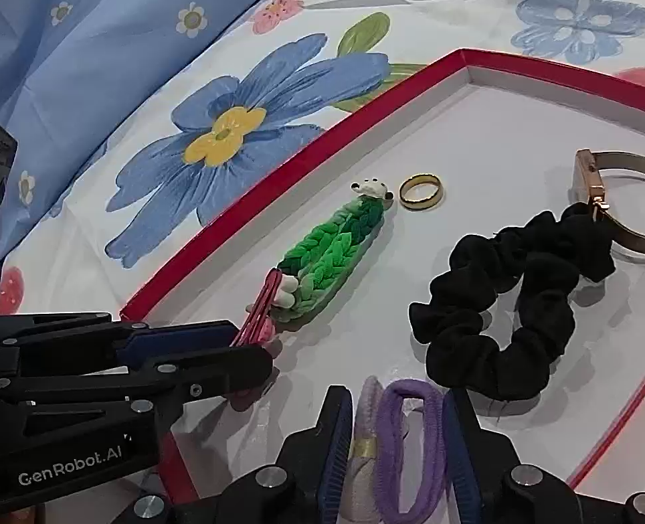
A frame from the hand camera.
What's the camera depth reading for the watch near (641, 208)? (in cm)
14 cm from the camera.
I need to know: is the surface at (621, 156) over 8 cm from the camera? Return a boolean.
true
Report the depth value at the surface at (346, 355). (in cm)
That's 17 cm.
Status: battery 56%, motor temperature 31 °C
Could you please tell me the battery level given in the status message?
The battery is at 56%.
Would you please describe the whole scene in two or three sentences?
A white tray with a red rim rests on fabric and holds small accessories, including a black scrunchie, a ring, a green braided item and part of a watch. Black gripper parts reach in from the left and the bottom. A purple hair tie and a paler one are between the jaws at the bottom.
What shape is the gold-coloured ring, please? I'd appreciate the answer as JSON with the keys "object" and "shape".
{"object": "ring", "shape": "circular band"}
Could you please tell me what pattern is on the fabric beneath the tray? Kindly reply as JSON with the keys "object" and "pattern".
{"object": "fabric", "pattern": "floral"}
